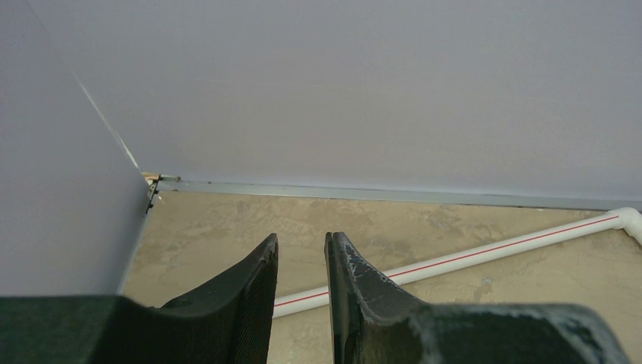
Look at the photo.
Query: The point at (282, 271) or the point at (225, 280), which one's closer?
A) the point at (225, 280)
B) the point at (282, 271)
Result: A)
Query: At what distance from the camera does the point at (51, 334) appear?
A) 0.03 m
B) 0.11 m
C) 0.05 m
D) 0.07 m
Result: A)
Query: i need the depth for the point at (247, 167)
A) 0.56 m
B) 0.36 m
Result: A)
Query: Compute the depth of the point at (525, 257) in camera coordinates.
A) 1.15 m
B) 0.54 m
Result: B)
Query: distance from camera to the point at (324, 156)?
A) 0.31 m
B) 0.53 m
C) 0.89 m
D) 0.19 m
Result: B)
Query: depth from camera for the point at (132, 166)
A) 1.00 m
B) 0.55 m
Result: B)
